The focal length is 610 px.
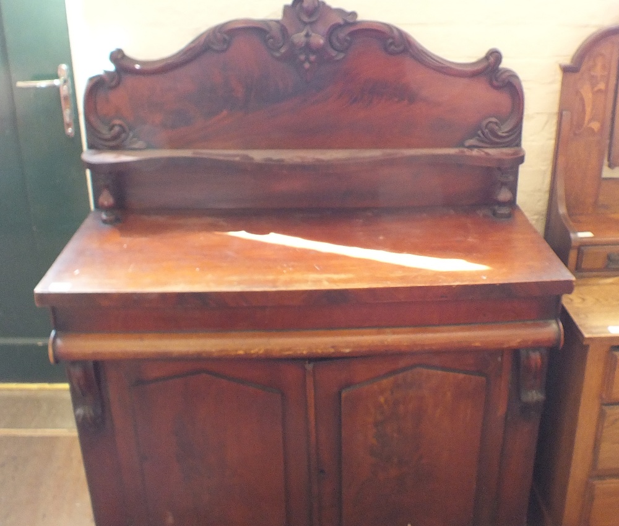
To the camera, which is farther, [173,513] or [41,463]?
[41,463]

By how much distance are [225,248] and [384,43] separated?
647 millimetres

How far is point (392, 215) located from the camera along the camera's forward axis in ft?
5.19

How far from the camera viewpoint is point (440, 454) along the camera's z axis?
1403 millimetres

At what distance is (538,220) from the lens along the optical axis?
1.74 m

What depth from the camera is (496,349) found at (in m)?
1.31

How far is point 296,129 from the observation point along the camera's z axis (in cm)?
156

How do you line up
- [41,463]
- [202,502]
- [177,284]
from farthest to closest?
[41,463] > [202,502] > [177,284]

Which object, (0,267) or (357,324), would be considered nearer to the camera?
(357,324)

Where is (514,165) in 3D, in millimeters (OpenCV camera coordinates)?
(523, -249, 1550)

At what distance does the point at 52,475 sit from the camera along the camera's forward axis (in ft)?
6.16

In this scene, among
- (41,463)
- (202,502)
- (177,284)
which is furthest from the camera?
(41,463)

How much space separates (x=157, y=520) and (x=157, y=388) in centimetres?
38

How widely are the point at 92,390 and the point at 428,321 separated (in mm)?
727

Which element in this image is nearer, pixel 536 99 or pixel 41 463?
pixel 536 99

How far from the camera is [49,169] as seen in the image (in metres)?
1.94

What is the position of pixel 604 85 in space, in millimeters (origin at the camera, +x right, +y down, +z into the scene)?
(767, -462, 1582)

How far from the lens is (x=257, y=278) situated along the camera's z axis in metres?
1.23

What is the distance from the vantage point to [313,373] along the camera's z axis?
129 cm

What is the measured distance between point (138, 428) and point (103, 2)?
102 centimetres

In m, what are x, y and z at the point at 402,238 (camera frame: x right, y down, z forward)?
(0.22, -0.06, 1.43)

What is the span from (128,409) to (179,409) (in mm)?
113

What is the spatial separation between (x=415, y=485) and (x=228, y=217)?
80 centimetres
